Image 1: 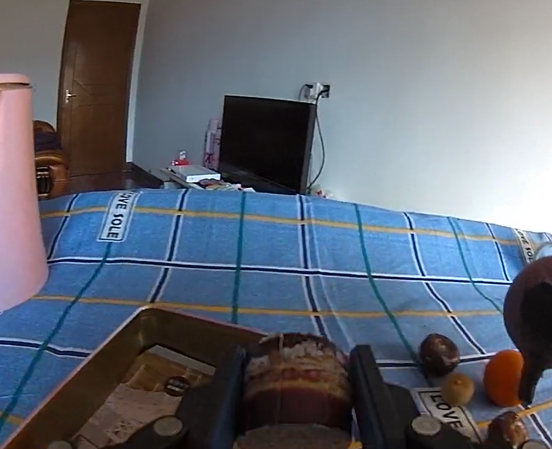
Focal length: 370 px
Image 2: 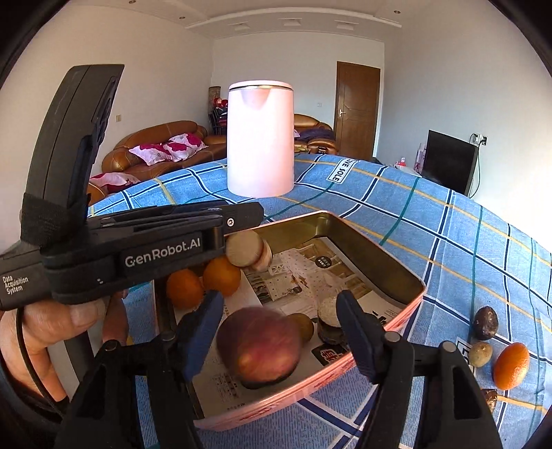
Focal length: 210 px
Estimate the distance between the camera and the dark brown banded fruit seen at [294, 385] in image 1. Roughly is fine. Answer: 9 centimetres
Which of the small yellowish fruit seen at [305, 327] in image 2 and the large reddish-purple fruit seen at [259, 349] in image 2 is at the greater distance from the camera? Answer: the small yellowish fruit
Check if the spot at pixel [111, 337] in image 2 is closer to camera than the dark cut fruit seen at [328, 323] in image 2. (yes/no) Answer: yes
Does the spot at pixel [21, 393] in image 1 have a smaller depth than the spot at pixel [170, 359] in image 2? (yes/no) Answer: no
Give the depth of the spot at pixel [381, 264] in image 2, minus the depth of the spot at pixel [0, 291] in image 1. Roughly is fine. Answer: -9 centimetres
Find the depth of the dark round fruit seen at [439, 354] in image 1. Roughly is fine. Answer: 27 centimetres
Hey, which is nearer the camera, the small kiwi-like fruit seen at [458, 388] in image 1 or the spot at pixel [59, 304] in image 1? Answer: the small kiwi-like fruit seen at [458, 388] in image 1
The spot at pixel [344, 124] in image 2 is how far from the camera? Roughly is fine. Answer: 369 centimetres
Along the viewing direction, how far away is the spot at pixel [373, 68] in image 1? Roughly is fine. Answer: 156 centimetres
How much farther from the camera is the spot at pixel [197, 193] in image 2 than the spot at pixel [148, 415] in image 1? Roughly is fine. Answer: 19 centimetres
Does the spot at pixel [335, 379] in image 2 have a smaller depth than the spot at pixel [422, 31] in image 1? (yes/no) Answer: yes
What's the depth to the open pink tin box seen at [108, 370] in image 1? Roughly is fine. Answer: 21 centimetres
